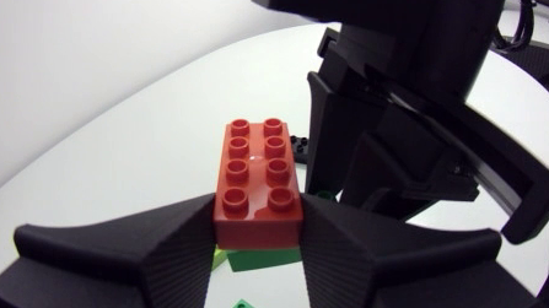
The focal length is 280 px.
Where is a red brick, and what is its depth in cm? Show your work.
Position in the image: (259, 171)
Opposite edges: (216, 184), (296, 184)
Size in pixels = 296 - 216 = 80 px
Physical size ≈ 3.1 cm
Depth = focal length × physical size / size in pixels = 280 × 3.1 / 80 = 10.8 cm
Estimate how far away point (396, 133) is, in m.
0.084
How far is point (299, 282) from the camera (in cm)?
23.3
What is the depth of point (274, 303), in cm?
22.0
